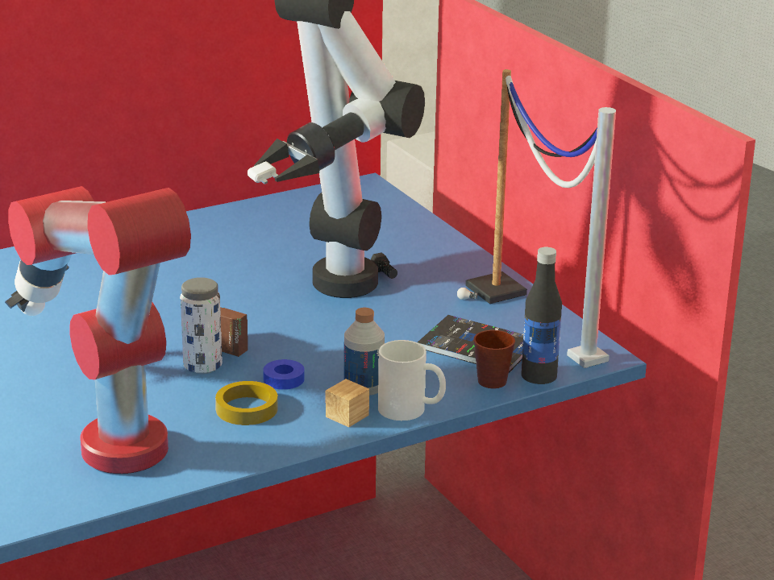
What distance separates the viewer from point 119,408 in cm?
252.7

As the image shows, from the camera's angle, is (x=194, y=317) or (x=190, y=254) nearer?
(x=194, y=317)

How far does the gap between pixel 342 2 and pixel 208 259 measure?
66.6 cm

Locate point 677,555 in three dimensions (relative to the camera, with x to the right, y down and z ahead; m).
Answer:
(0.549, 0.502, 3.201)

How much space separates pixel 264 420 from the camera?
8.828ft

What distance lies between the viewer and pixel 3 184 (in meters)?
3.195

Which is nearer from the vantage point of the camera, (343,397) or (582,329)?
(343,397)

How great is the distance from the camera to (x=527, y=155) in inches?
132.54

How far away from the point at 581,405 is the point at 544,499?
0.995 ft

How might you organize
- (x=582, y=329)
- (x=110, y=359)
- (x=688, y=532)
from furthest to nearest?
(x=688, y=532)
(x=582, y=329)
(x=110, y=359)

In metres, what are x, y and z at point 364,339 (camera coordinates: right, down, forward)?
(-0.036, 0.080, 2.728)

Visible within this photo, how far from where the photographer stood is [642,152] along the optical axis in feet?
9.944

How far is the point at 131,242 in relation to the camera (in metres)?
2.296

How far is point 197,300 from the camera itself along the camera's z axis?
276.2cm

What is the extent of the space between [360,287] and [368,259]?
88mm

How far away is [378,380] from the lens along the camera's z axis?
106.64 inches

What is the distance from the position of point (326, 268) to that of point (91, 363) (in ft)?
2.375
